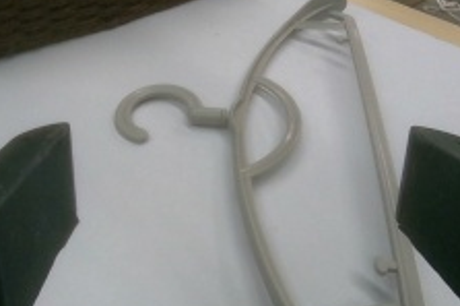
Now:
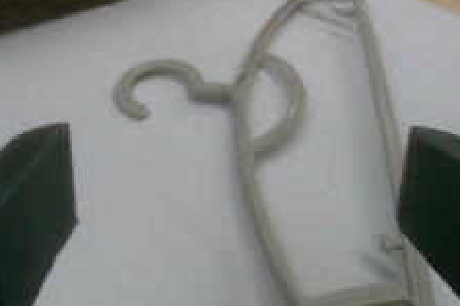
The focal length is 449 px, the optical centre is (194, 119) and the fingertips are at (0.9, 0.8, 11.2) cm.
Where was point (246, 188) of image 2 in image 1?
[245, 212]
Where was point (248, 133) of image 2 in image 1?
[246, 158]
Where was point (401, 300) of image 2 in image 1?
out of view
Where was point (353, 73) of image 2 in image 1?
[347, 99]
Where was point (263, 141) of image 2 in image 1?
[260, 166]
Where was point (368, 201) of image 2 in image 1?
[362, 225]
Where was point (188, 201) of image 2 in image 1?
[188, 225]
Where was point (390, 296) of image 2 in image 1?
out of view
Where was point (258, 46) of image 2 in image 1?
[255, 72]
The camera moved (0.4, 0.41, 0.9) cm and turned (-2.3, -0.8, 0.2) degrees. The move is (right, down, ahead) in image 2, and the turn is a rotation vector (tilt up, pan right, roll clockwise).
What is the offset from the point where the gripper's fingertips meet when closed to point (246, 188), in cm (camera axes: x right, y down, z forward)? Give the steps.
Match in image 1: (245, 212)
Lens distortion: small
Without the rotation = (245, 212) rotated by (2.3, 0.8, -0.2) degrees = (251, 193)
Disparity in x = 251 - 246 = 5 px, too small to triangulate
Depth by eye ≈ 25.0 cm
Right of the camera = (x - centre x) × depth / focal length = (246 - 194) × 25.0 / 449 = 2.9 cm
Down from the camera = (y - centre y) × depth / focal length = (188 - 119) × 25.0 / 449 = 3.8 cm
From the fingertips = (right, down, depth) - fingertips = (2.9, 3.8, 25.0) - (0.9, 0.8, 11.2) = (2.0, 3.0, 13.8) cm
Would closing now pinch that exact spot? no
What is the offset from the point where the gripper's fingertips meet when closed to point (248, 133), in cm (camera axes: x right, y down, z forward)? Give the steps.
Match in image 1: (246, 158)
Lens distortion: small
Without the rotation = (246, 158) rotated by (2.3, 0.8, -0.2) degrees = (252, 140)
Disparity in y = 140 - 133 = 7 px, too small to triangulate
Depth by eye ≈ 28.5 cm
Right of the camera = (x - centre x) × depth / focal length = (248 - 194) × 28.5 / 449 = 3.4 cm
Down from the camera = (y - centre y) × depth / focal length = (133 - 119) × 28.5 / 449 = 0.9 cm
From the fingertips = (right, down, depth) - fingertips = (3.4, 0.9, 28.5) - (0.9, 0.8, 11.2) = (2.5, 0.1, 17.3) cm
Would closing now pinch that exact spot? no
